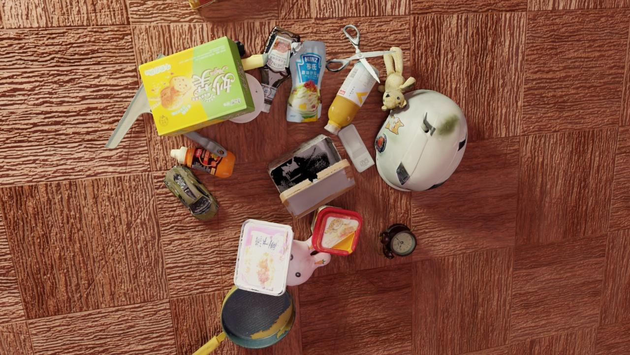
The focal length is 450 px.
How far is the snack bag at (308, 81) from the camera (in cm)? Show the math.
Edge pixels: (308, 40), (304, 122)
Physical span parallel to the image plane ≈ 19.5 cm
Span in pixels = sqrt((308 - 304)^2 + (122 - 40)^2) = 82 px
Distance = focal length * physical span / span in pixels = 450 * 19.5 / 82 = 107.0 cm
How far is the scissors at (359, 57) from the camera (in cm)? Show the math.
Edge pixels: (342, 28), (392, 52)
Physical span parallel to the image plane ≈ 13.1 cm
Span in pixels = sqrt((392 - 342)^2 + (52 - 28)^2) = 55 px
Distance = focal length * physical span / span in pixels = 450 * 13.1 / 55 = 107.2 cm
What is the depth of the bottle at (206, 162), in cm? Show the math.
Edge pixels: (170, 155), (234, 162)
Physical span parallel to the image plane ≈ 15.4 cm
Span in pixels = sqrt((234 - 170)^2 + (162 - 155)^2) = 64 px
Distance = focal length * physical span / span in pixels = 450 * 15.4 / 64 = 108.3 cm
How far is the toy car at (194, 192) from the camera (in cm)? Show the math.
Edge pixels: (170, 168), (213, 216)
Physical span parallel to the image plane ≈ 15.6 cm
Span in pixels = sqrt((213 - 170)^2 + (216 - 168)^2) = 64 px
Distance = focal length * physical span / span in pixels = 450 * 15.6 / 64 = 109.7 cm
